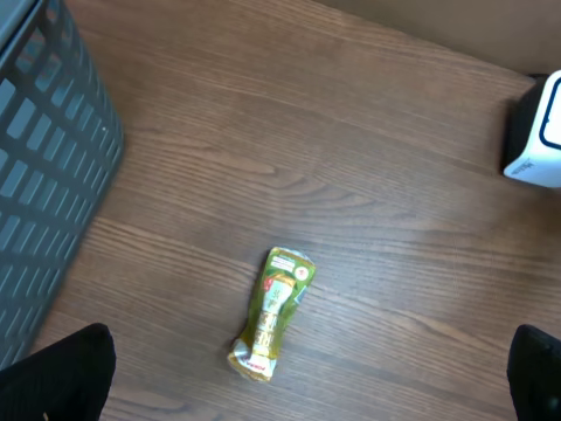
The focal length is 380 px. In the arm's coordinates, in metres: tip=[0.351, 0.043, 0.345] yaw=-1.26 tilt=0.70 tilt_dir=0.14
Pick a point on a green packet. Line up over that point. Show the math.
Green packet: pixel (286, 276)
Going straight down, the gripper lands at: (263, 313)
Error right in the picture ≈ 0.023 m
Error up in the picture ≈ 0.038 m
Picture right, in the arm's axes = (cos(yaw), sin(yaw)) = (cos(-1.26), sin(-1.26)) = (0.306, -0.952)
Picture up, in the arm's axes = (-sin(yaw), cos(yaw)) = (0.952, 0.306)
Move = error right * picture right + error up * picture up = 0.023 * (0.306, -0.952) + 0.038 * (0.952, 0.306) = (0.043, -0.010) m
Goal = tip + move = (0.351, 0.043) + (0.043, -0.010) = (0.394, 0.033) m
Length of the move = sqrt(0.043^2 + (-0.010)^2) = 0.044 m
Lined up to begin with (within 0.02 m)? 0.044 >= 0.02, so no
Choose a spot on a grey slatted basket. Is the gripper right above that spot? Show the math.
Grey slatted basket: pixel (27, 151)
Going straight down, the gripper lands at: (263, 313)
Error right in the picture ≈ -0.169 m
Error up in the picture ≈ 0.110 m
Picture right, in the arm's axes = (cos(yaw), sin(yaw)) = (cos(-1.26), sin(-1.26)) = (0.306, -0.952)
Picture up, in the arm's axes = (-sin(yaw), cos(yaw)) = (0.952, 0.306)
Move = error right * picture right + error up * picture up = -0.169 * (0.306, -0.952) + 0.110 * (0.952, 0.306) = (0.053, 0.195) m
Goal = tip + move = (0.351, 0.043) + (0.053, 0.195) = (0.404, 0.238) m
Length of the move = sqrt(0.053^2 + 0.195^2) = 0.202 m
Lined up (within 0.02 m)? 0.202 >= 0.02, so no
